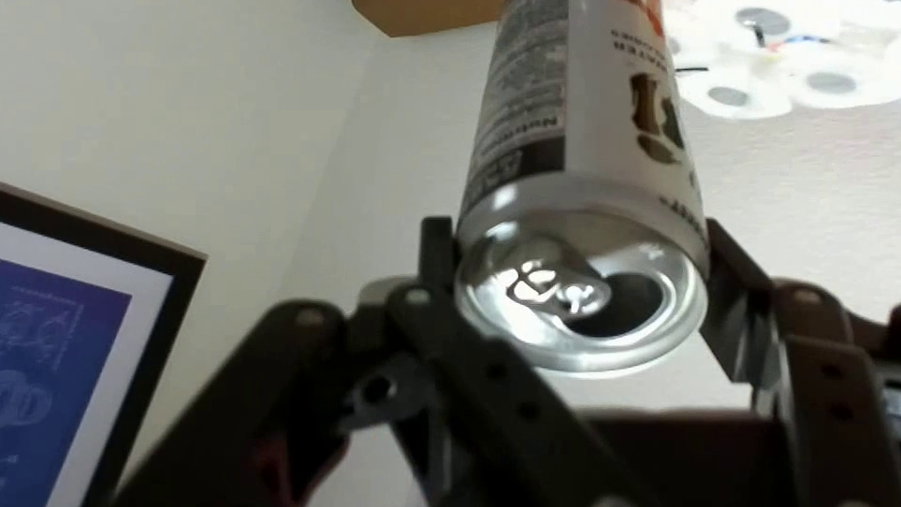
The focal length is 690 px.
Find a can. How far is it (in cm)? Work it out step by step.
Pixel: (574, 76)
Edge pixels: (471, 156), (688, 153)
Span in the image = √((688 - 471)² + (156 - 153)²) = 217 px
Real span ≈ 5.2 cm
Depth = focal length · real span / span in the image = 690 · 5.2 / 217 = 16.5 cm
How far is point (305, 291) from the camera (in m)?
1.324
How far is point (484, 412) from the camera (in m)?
0.087
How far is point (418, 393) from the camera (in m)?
0.114
